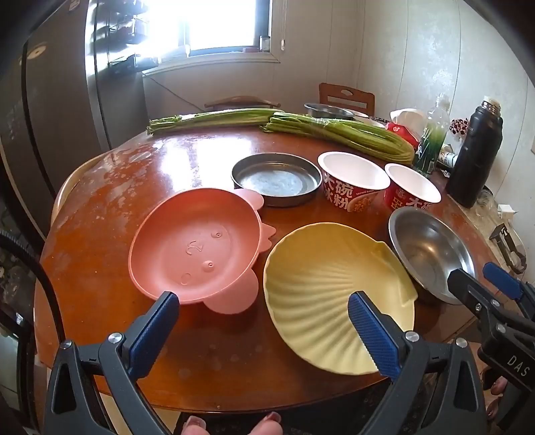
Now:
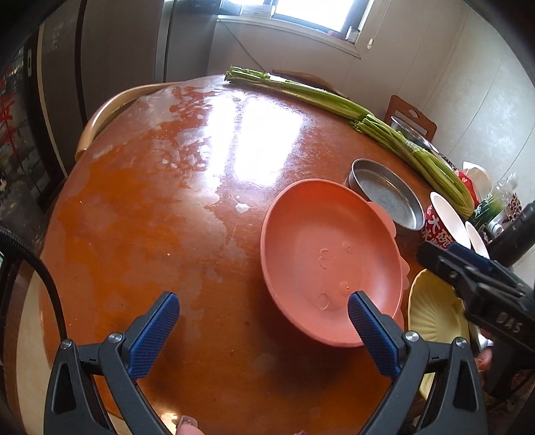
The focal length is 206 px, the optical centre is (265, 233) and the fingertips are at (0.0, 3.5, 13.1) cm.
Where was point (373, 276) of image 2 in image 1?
[234, 249]
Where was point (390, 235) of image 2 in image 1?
[253, 209]
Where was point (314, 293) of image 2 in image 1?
[179, 276]
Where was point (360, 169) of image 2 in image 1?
[251, 165]
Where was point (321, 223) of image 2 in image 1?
[191, 223]
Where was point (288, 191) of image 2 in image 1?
[154, 211]
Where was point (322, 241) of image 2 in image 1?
[190, 236]
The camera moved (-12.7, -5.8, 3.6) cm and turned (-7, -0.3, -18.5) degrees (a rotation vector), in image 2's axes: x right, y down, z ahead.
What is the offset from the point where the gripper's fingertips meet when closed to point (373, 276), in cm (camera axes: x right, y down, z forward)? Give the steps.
In image 1: (234, 249)
Lens distortion: too large to triangulate
Estimated depth ≈ 17.2 cm
Right of the camera ≈ 10.2 cm
Down from the camera ≈ 4.0 cm
From the fingertips = (right, down, depth) − fingertips = (10.2, 4.0, 17.2) − (0.0, 3.5, 13.1) = (10.2, 0.5, 4.1) cm
Between the fingers? no
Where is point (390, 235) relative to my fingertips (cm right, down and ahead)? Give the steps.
In image 1: (253, 209)
Lens distortion: too large to triangulate
Estimated depth ≈ 18.2 cm
Right of the camera ≈ 12.8 cm
Down from the camera ≈ 0.1 cm
From the fingertips = (right, down, depth) − fingertips = (12.8, 0.1, 18.2) − (0.0, 3.5, 13.1) = (12.8, -3.4, 5.1) cm
Between the fingers? no
